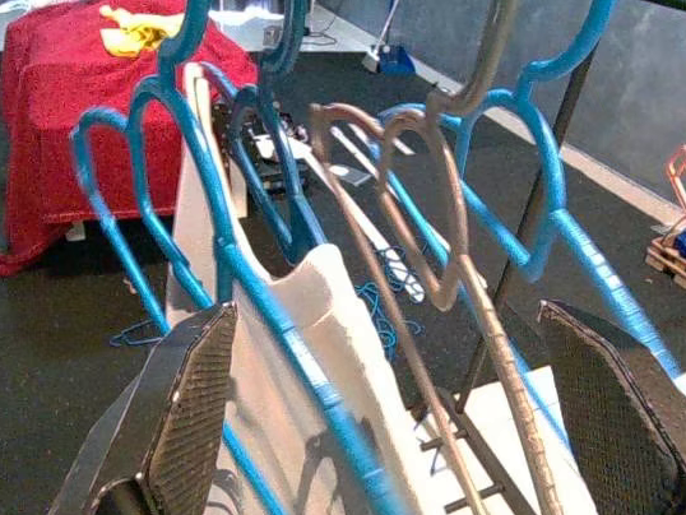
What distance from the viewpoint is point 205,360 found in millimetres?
92

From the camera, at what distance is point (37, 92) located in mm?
1070

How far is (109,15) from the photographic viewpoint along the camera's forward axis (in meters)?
1.278

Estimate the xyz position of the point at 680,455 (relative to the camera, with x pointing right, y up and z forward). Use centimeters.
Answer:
(4.4, -2.6, 6.8)

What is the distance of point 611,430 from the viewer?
81mm

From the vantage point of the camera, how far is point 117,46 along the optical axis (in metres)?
1.185

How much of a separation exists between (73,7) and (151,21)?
30.6 centimetres

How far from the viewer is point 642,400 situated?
2.98 inches

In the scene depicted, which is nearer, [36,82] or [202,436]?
[202,436]

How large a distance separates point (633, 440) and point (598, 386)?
0.039ft

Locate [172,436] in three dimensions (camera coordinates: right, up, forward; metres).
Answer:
(-0.025, -0.026, 0.076)

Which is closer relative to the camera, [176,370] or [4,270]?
[176,370]

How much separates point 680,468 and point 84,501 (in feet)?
0.244

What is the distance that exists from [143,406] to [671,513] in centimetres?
7.4

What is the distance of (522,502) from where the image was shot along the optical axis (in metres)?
0.822

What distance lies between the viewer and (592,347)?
3.50 inches

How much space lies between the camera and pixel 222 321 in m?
0.101

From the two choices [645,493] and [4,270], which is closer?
[645,493]

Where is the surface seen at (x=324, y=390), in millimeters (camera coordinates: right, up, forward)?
(-5, -33, 130)

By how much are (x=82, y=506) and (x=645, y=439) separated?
0.244 feet

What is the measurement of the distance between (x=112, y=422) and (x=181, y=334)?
0.073 feet
